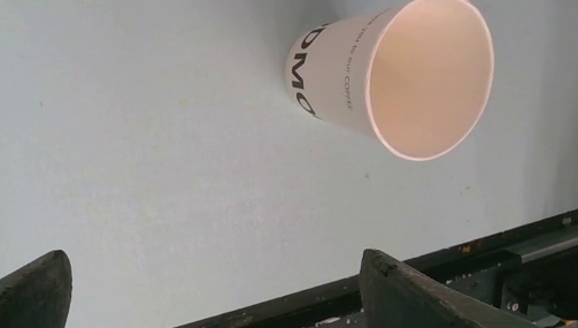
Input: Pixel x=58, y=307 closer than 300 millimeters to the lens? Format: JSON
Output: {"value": true}
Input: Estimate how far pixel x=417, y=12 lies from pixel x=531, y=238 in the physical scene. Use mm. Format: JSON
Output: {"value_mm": 366}
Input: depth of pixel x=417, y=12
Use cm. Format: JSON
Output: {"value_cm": 28.7}
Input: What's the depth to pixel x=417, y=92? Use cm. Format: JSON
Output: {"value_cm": 33.7}
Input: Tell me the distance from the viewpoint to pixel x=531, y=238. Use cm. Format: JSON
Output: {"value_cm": 55.7}
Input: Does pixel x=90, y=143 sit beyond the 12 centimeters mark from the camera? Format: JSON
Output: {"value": true}
